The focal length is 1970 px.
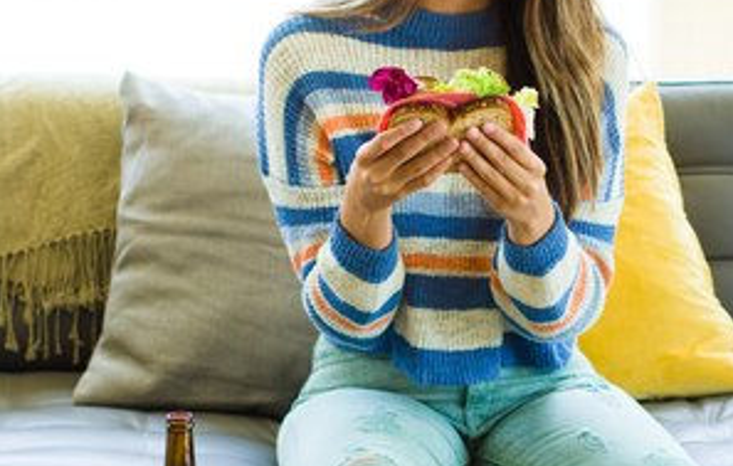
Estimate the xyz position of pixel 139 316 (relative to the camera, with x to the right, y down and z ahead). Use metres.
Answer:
(-0.31, 0.12, 2.74)

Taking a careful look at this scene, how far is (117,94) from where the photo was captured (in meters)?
2.97

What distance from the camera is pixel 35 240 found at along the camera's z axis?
2.89m

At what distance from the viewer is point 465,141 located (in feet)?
6.96

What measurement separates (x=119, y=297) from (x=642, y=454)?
912mm

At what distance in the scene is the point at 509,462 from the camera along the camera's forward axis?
225 cm

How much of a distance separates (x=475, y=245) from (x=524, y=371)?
6.4 inches

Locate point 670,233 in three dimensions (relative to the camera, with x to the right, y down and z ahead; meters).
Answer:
(0.44, 0.00, 2.83)

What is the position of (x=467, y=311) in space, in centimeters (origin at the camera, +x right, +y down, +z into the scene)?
(12, 9, 234)

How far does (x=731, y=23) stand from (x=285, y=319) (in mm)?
1213

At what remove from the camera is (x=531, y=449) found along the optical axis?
2.23 meters

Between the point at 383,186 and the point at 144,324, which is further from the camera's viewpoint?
the point at 144,324

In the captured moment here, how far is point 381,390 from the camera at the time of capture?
2337mm

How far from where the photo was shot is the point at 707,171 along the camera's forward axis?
9.96 feet

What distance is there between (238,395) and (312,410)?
424 millimetres

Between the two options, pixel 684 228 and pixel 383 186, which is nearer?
pixel 383 186

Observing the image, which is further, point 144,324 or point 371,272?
point 144,324

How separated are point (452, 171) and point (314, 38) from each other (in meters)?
0.33

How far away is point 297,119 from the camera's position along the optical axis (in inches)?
95.5

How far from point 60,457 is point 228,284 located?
1.51 ft

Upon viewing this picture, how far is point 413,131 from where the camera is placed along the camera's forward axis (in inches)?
82.8
